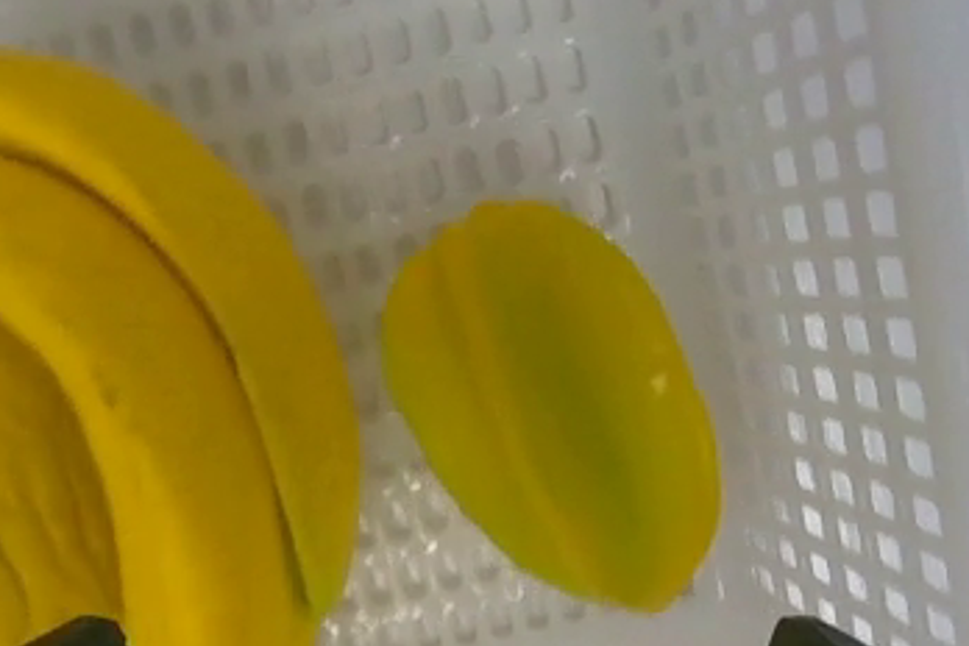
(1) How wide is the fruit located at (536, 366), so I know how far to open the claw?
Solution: roughly 57 millimetres
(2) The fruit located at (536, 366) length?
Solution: roughly 90 millimetres
